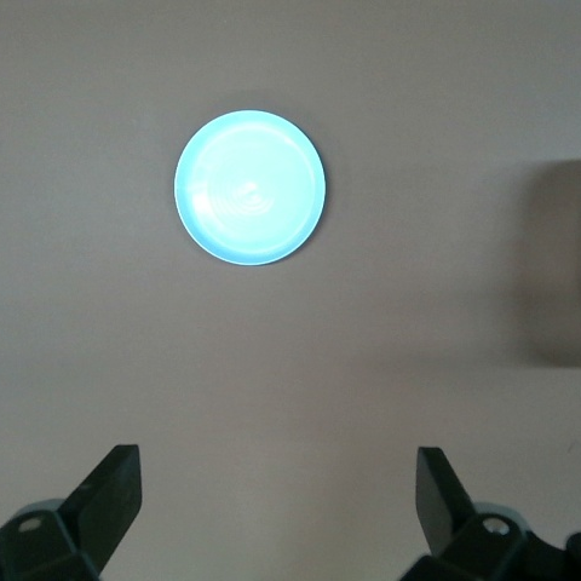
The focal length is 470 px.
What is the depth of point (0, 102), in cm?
59.0
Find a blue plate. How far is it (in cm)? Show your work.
Position in the image: (249, 188)
Edges: (195, 133), (304, 242)
Span in the image = √((304 - 195)² + (242 - 133)²) = 154 px
Actual span ≈ 18.6 cm
Distance from the camera = focal length × actual span / span in the image = 470 × 18.6 / 154 = 56.8 cm
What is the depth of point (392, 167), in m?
0.574
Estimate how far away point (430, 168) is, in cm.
57.2
